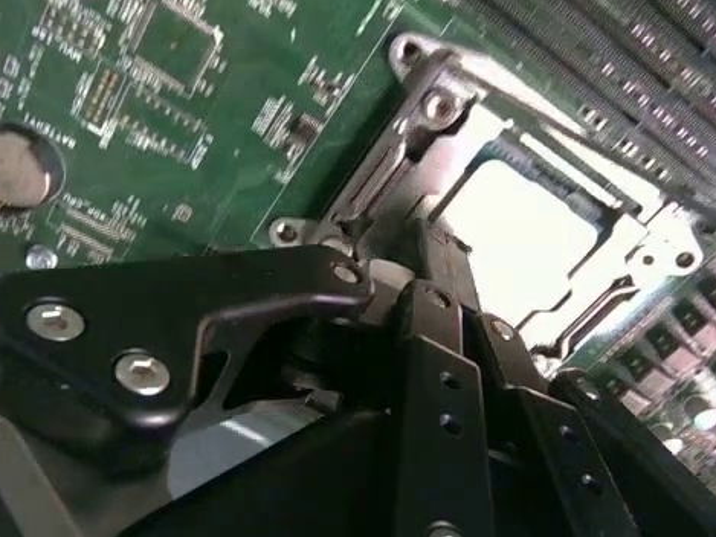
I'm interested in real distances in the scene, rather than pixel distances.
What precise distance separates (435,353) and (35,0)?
122mm

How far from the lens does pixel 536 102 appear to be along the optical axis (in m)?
0.145

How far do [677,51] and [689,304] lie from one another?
7.5 cm

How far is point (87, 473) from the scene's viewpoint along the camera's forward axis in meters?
0.068

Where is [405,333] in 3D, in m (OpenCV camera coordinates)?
(0.008, 0.011, 0.105)

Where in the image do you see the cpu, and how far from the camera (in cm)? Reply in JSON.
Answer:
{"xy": [522, 226], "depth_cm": 15.5}

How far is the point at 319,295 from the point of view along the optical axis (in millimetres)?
103

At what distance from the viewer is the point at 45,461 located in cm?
6.7

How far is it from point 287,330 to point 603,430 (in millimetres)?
59

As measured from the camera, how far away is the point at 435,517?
0.064m

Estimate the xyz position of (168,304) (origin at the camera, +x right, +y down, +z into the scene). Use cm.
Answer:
(-2.6, 0.5, 8.4)

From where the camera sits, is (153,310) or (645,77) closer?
(153,310)

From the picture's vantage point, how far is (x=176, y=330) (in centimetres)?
8.0

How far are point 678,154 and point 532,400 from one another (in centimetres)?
9.0

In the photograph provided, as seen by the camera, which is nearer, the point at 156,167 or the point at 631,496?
the point at 631,496

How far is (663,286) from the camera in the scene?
0.170 m

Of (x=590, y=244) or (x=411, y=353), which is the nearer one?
(x=411, y=353)

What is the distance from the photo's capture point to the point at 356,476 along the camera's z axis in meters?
0.075
